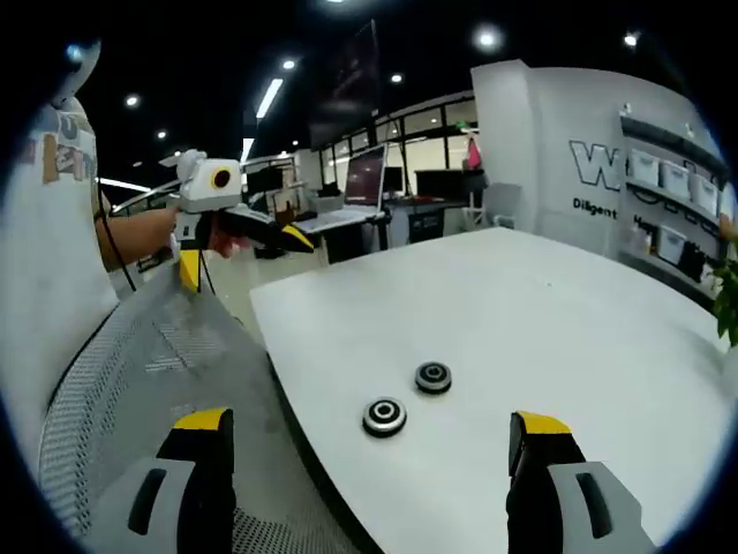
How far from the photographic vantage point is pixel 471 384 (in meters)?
0.274

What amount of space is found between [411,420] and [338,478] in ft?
0.328

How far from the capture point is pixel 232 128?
2.605 metres

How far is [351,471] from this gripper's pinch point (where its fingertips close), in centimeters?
12.1

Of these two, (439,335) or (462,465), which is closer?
(462,465)

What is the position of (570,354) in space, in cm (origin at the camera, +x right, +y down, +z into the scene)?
(32.4, 10.2, 29.2)

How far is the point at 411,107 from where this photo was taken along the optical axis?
9.486 feet

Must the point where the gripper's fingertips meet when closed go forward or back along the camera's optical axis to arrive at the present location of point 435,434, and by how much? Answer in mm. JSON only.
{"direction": "forward", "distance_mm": 90}

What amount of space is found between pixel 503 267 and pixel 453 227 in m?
1.711

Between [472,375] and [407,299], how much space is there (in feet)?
0.753

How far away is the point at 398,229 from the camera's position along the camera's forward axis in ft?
6.903

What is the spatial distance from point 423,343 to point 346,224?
0.522 m

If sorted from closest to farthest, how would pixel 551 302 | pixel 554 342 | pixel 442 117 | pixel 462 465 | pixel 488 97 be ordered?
1. pixel 462 465
2. pixel 554 342
3. pixel 551 302
4. pixel 488 97
5. pixel 442 117

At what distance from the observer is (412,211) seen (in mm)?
2041

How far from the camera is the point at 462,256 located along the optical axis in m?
0.738

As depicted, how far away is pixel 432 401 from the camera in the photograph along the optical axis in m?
0.258

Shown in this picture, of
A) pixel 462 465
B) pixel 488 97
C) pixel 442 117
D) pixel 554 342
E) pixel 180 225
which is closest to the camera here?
pixel 462 465

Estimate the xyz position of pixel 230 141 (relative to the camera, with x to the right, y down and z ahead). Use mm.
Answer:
(-2319, -2469, 2909)

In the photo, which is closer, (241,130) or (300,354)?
(300,354)

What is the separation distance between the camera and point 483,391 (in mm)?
260

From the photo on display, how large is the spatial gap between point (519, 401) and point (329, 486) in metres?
0.234

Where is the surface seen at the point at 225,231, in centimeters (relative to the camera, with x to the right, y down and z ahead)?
(-18.9, -7.9, 26.7)

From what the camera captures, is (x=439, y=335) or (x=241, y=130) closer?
(x=439, y=335)

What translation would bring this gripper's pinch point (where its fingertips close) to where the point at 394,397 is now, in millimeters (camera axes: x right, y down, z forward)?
(23, 61, 141)

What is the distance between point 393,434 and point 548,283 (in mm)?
592

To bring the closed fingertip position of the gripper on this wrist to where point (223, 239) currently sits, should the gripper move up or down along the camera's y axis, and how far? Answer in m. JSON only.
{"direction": "up", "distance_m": 0.132}

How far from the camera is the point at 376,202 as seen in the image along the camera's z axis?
0.715 meters
